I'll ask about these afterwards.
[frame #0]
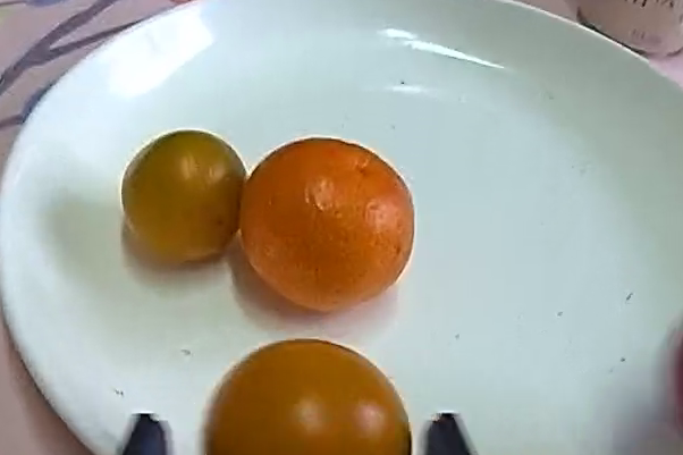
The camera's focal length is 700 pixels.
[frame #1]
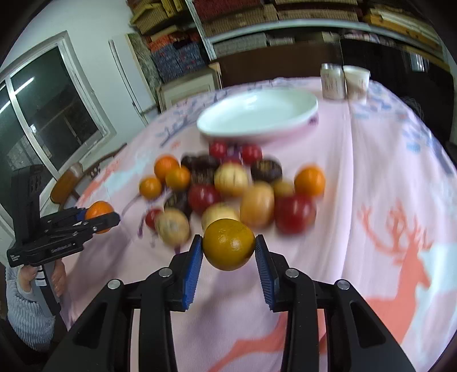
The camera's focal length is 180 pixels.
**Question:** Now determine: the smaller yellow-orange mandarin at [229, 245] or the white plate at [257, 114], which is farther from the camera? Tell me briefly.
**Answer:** The white plate.

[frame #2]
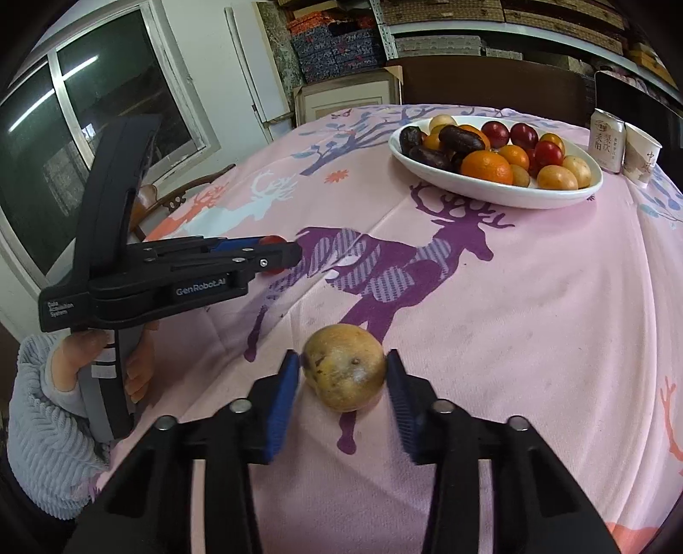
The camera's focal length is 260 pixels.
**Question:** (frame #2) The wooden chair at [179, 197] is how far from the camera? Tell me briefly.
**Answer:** 92.0 cm, roughly.

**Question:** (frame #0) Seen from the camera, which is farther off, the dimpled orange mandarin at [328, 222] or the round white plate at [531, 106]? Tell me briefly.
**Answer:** the round white plate

